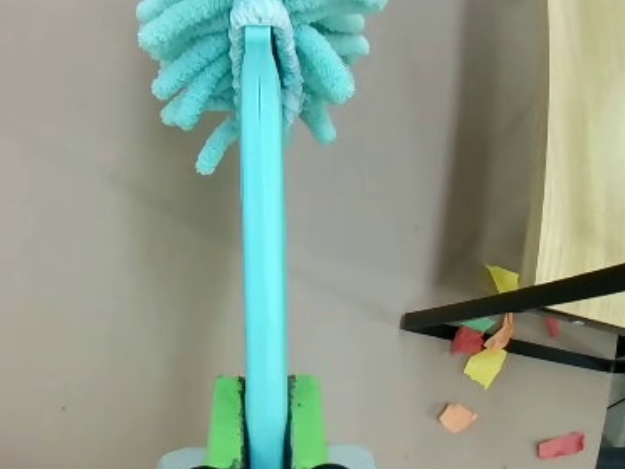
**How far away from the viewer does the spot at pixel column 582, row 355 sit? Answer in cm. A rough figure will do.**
I'd estimate 46 centimeters.

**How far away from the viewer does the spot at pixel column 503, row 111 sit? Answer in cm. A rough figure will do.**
I'd estimate 49 centimeters.

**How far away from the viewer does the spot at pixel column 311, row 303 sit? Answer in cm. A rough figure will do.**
I'd estimate 42 centimeters.

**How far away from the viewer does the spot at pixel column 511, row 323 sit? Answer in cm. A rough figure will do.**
I'd estimate 45 centimeters.

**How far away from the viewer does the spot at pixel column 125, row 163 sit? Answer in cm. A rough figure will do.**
I'd estimate 41 centimeters.

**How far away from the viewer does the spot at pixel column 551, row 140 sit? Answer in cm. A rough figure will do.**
I'd estimate 30 centimeters.

